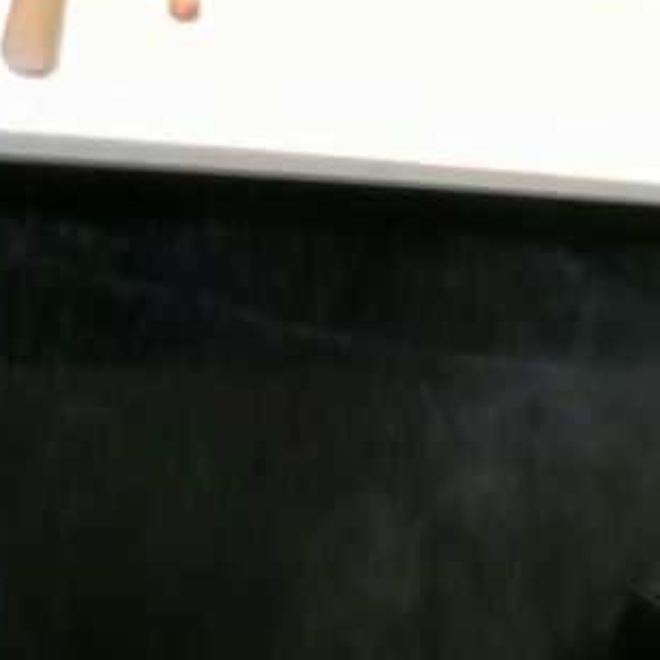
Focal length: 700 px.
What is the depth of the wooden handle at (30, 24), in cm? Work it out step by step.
Real size ≈ 1.7 cm
Edge pixels: (8, 21), (61, 29)
Size in pixels = √((61 - 8)² + (29 - 21)²) = 54 px
Distance from the camera = focal length × real size / size in pixels = 700 × 1.7 / 54 = 22.0 cm
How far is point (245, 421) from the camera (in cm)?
29.2
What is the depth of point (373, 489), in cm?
29.0
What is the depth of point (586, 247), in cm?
39.3
